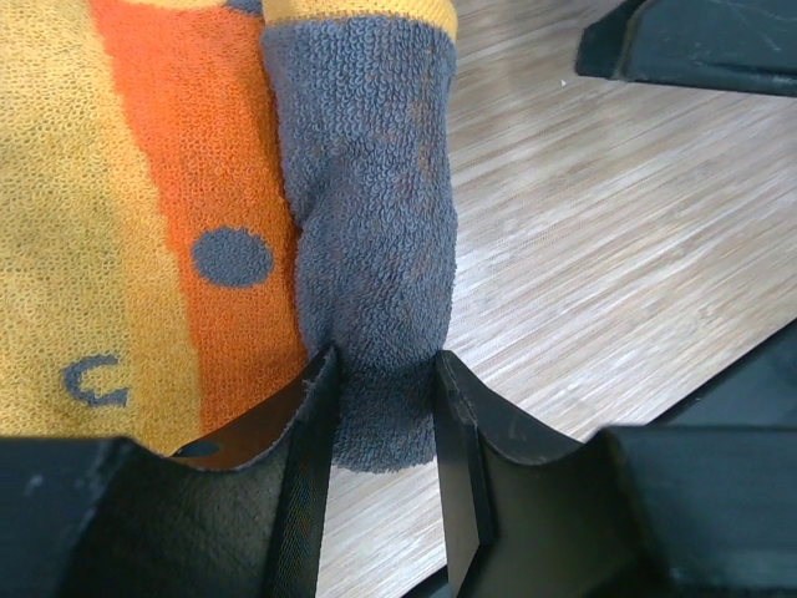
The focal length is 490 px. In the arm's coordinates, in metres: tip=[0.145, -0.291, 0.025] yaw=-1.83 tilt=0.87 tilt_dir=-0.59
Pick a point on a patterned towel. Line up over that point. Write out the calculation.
Patterned towel: at (214, 218)
Where the gripper would land: (388, 361)
Gap right in the picture ≈ -0.049 m
Gap up in the picture ≈ 0.043 m
Picture right, in the arm's axes = (cos(yaw), sin(yaw)) = (cos(-1.83), sin(-1.83)) = (-0.256, -0.967)
Picture up, in the arm's axes = (-sin(yaw), cos(yaw)) = (0.967, -0.256)
Move = gap right × picture right + gap up × picture up = -0.049 × (-0.256, -0.967) + 0.043 × (0.967, -0.256) = (0.054, 0.036) m
Goal = tip + move = (0.145, -0.291) + (0.054, 0.036) = (0.199, -0.255) m
Distance to move = √(0.054² + 0.036²) = 0.065 m
Lined up already (within 0.02 m)? 0.065 ≥ 0.02, so no
